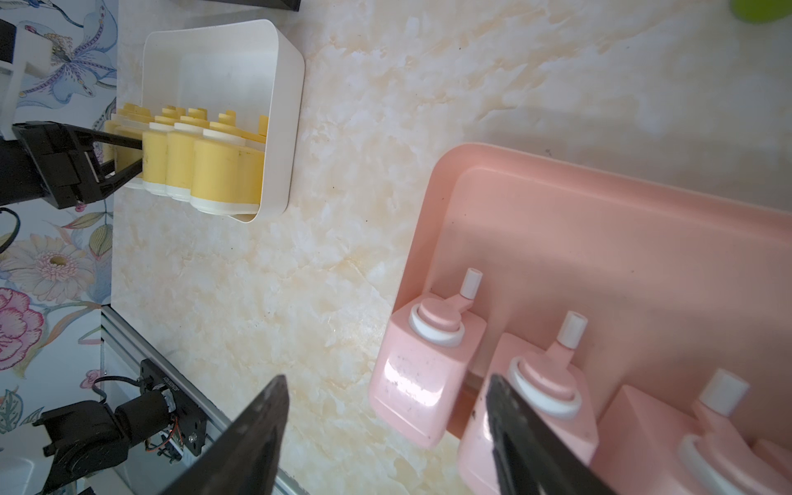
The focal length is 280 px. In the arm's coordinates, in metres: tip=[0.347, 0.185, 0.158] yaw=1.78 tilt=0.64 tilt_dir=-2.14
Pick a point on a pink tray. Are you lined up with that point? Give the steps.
Pink tray: pixel (600, 239)
Going straight down, the gripper lands at: (450, 325)
Error right in the image: about 0.081 m
Error up in the image: about 0.048 m
Image right, in the arm's axes = (cos(yaw), sin(yaw)) = (cos(1.78), sin(1.78)) = (-0.208, 0.978)
Image up, in the arm's axes = (-sin(yaw), cos(yaw)) = (-0.978, -0.208)
Move = error right * image right + error up * image up = 0.081 * (-0.208, 0.978) + 0.048 * (-0.978, -0.208) = (-0.064, 0.069) m
New position = tip + move = (0.347, 0.185) + (-0.064, 0.069) = (0.283, 0.254) m
Distance to move = sqrt((-0.064)^2 + 0.069^2) = 0.094 m
Lined up (within 0.02 m)? 0.094 >= 0.02, so no
